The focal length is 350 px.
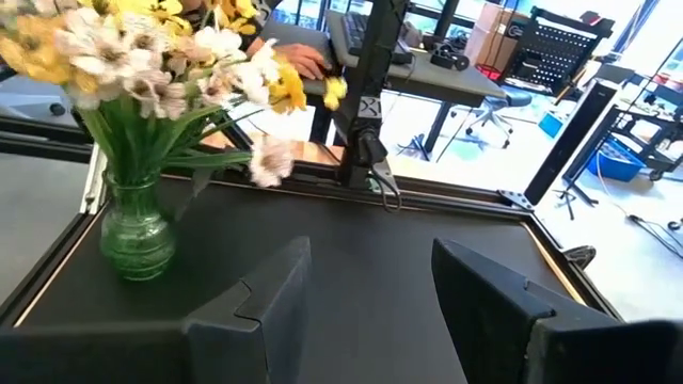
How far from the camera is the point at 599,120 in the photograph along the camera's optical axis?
2152 millimetres

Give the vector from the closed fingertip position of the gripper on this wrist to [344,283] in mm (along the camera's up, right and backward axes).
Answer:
(-104, -16, -359)

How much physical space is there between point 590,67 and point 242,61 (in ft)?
9.33

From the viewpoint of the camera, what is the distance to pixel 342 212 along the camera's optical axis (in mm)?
589

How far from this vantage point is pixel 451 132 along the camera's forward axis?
133.23 inches

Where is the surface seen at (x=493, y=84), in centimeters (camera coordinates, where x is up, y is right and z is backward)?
(31.2, 42.2, -100.5)

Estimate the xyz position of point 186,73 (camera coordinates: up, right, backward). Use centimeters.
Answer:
(7.6, -10.3, -22.0)

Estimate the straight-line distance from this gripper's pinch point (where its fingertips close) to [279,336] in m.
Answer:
0.05

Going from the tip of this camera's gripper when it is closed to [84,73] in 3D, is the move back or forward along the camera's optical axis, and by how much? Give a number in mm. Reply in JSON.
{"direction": "forward", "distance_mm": 95}

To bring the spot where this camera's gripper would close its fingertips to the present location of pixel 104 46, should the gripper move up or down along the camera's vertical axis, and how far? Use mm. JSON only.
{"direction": "up", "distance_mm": 103}

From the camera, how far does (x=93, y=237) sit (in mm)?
430

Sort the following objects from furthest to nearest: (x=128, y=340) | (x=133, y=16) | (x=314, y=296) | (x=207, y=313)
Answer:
(x=314, y=296), (x=133, y=16), (x=207, y=313), (x=128, y=340)

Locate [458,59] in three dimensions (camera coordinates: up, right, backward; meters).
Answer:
(0.393, 0.324, -1.022)

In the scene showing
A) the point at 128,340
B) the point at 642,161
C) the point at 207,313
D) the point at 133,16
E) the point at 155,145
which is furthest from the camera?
the point at 642,161

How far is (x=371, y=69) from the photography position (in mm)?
500

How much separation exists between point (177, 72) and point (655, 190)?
459.4cm

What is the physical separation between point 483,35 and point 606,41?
2.383ft

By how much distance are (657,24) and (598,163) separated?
1.49m

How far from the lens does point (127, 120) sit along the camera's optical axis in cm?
26.5

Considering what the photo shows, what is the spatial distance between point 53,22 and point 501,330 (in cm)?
26.0

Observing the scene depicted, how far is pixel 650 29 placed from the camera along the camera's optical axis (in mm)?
3409

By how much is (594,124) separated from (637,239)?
1.13m

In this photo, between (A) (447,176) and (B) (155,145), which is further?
(A) (447,176)

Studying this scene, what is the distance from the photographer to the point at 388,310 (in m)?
0.45

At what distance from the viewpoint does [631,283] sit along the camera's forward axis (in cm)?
215.3

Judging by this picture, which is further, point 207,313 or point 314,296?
point 314,296
